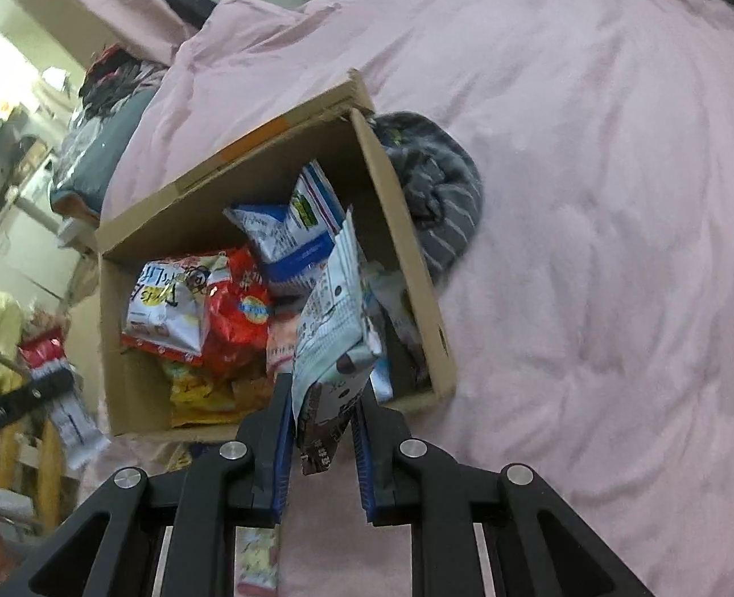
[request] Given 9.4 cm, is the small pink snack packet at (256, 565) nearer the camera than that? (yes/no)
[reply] No.
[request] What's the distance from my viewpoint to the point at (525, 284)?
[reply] About 25.0 cm.
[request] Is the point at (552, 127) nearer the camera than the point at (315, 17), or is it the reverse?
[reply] The point at (552, 127).
